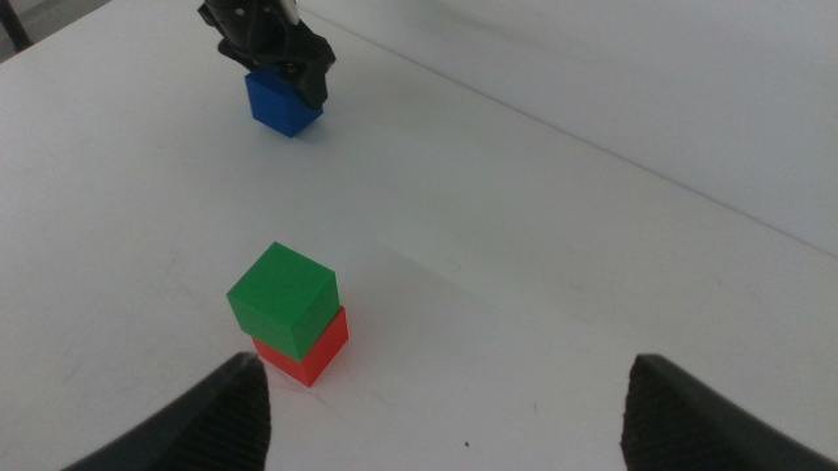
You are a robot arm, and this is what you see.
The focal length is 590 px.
Advising a photographer using on-camera flash on two matching objects: which risks being underexposed, the small matte bright-green cube at 283,300 or the blue cube at 280,110?
A: the blue cube
B: the small matte bright-green cube
A: the blue cube
Which statement about distance from the camera is true: the small matte bright-green cube at 283,300 is nearer or the blue cube at 280,110 is nearer?
A: the small matte bright-green cube is nearer
B: the blue cube is nearer
A: the small matte bright-green cube is nearer
